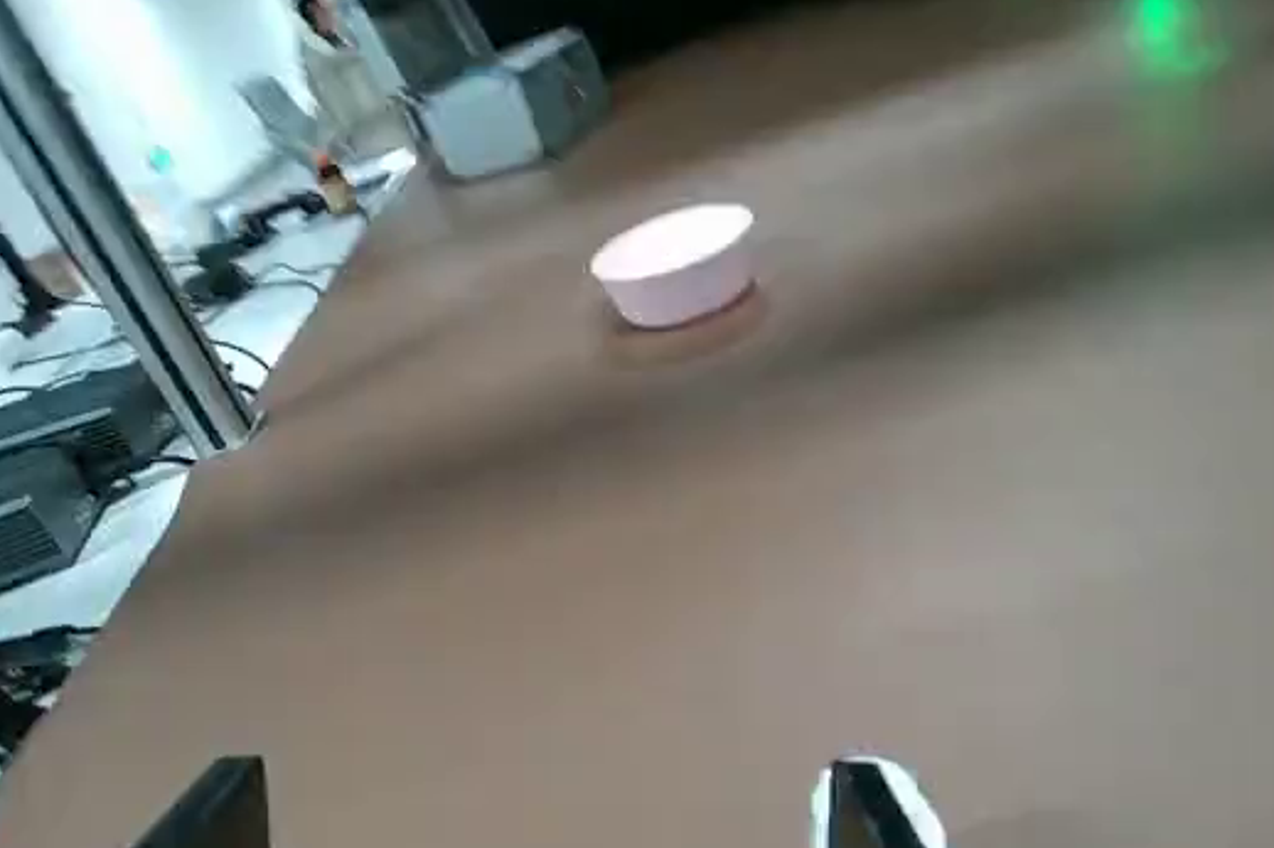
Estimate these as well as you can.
(1) what is distance of the pink bowl to the camera
Give it in centimetres. A rough figure will do.
Solution: about 64 cm
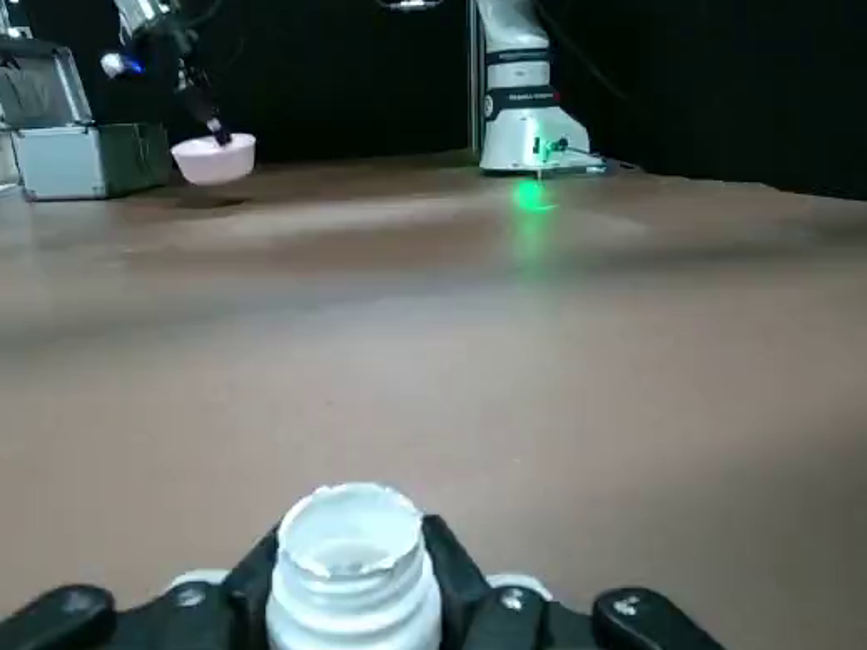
(2) what is distance of the pink bowl to the camera
Give it in centimetres. A rough figure will do.
Solution: about 88 cm
